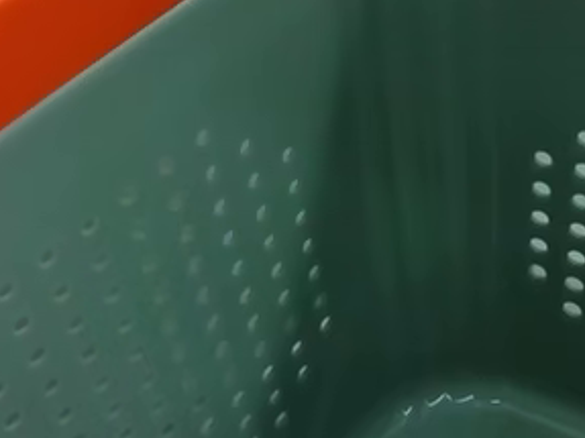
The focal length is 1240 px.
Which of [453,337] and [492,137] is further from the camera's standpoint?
[453,337]

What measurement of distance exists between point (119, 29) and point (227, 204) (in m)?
0.056

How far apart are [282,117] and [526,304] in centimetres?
9.9

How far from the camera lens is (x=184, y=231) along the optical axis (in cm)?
26.2

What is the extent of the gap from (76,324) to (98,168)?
0.035 meters

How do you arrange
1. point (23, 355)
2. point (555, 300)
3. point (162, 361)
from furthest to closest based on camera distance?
point (555, 300), point (162, 361), point (23, 355)

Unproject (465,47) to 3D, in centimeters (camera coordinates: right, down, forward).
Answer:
(3.8, -3.8, 27.2)

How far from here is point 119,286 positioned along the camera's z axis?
0.254 m

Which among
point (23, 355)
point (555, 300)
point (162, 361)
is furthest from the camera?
point (555, 300)

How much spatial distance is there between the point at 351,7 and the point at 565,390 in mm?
140

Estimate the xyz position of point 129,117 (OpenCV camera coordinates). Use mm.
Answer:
(-31, -19, 235)

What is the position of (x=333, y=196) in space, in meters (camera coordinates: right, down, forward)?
(0.010, -0.005, 0.294)

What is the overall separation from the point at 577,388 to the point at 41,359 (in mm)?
160

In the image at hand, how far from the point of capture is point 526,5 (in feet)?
0.853

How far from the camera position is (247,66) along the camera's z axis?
0.253 metres

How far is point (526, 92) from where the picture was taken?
277 millimetres

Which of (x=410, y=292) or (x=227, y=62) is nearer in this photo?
(x=227, y=62)

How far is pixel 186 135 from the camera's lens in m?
0.248

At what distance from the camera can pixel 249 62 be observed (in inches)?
9.91

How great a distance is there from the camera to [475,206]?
0.307 metres

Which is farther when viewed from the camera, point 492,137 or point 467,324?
point 467,324

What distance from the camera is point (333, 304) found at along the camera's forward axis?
316mm
